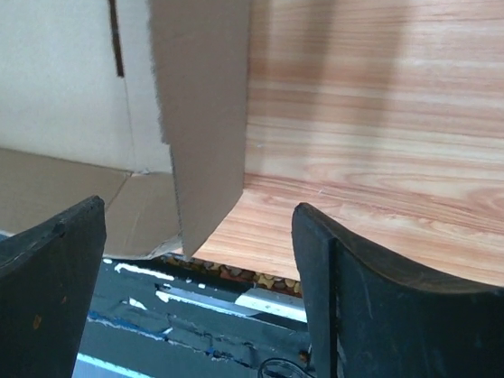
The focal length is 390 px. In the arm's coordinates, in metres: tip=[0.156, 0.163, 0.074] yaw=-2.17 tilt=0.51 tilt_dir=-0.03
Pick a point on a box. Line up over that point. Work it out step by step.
Box: at (42, 61)
Going straight down, the gripper lands at: (220, 168)
Error right in the picture ≈ -0.111 m
Error up in the picture ≈ 0.037 m
Picture right, in the arm's axes = (cos(yaw), sin(yaw)) = (cos(-2.17), sin(-2.17)) = (-0.564, -0.826)
Picture up, in the arm's axes = (-sin(yaw), cos(yaw)) = (0.826, -0.564)
Move = error right × picture right + error up × picture up = -0.111 × (-0.564, -0.826) + 0.037 × (0.826, -0.564) = (0.093, 0.071) m
Goal = tip + move = (0.156, 0.163) + (0.093, 0.071) = (0.249, 0.234) m
Length of the move = √(0.093² + 0.071²) = 0.117 m
Lined up before the move (within 0.02 m)? 0.117 ≥ 0.02, so no
